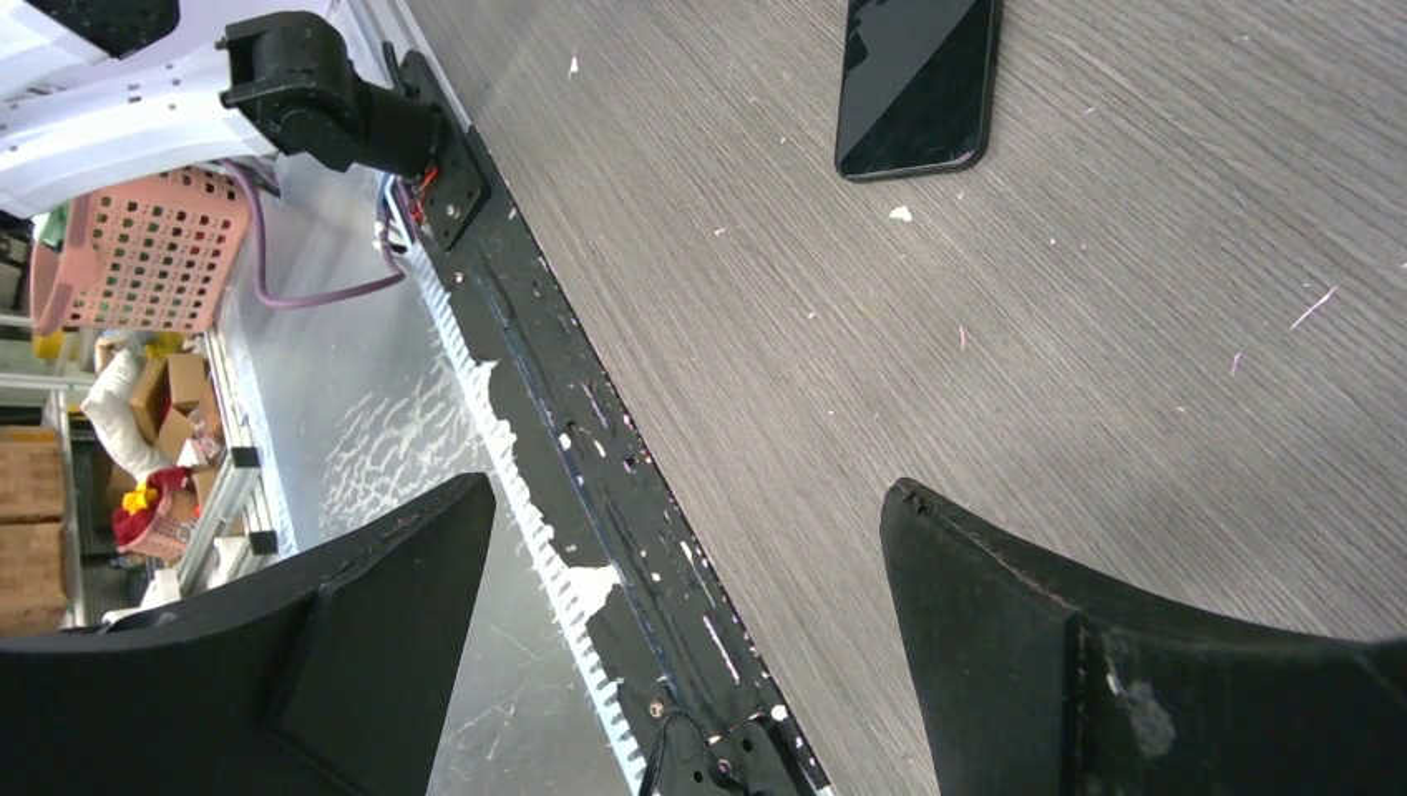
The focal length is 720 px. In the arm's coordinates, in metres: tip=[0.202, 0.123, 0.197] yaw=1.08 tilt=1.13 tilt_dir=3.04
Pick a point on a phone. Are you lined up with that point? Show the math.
Phone: at (921, 42)
Where the gripper would land if it went straight down: (975, 490)
Error right in the image ≈ -0.009 m
Error up in the image ≈ 0.197 m
Image right, in the arm's axes = (cos(yaw), sin(yaw)) = (cos(1.08), sin(1.08)) = (0.471, 0.882)
Image up, in the arm's axes = (-sin(yaw), cos(yaw)) = (-0.882, 0.471)
Move = error right · image right + error up · image up = -0.009 · (0.471, 0.882) + 0.197 · (-0.882, 0.471) = (-0.178, 0.085) m
Goal = tip + move = (0.202, 0.123) + (-0.178, 0.085) = (0.024, 0.208) m
Length of the move = √((-0.178)² + 0.085²) = 0.197 m
Lined up (within 0.02 m)? 0.197 ≥ 0.02, so no
